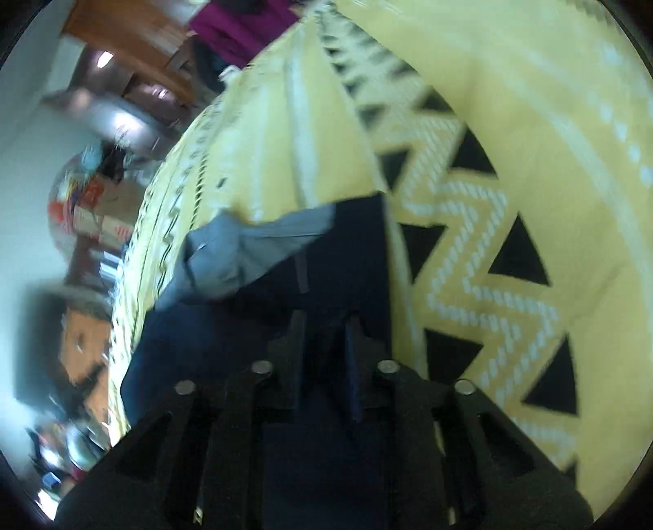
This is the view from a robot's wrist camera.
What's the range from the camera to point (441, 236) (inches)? ~5.4 inches
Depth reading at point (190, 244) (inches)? ~13.6 inches
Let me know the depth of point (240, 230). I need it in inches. ~10.7 inches
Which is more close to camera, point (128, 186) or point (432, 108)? point (432, 108)
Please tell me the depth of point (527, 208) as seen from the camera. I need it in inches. ~4.1 inches
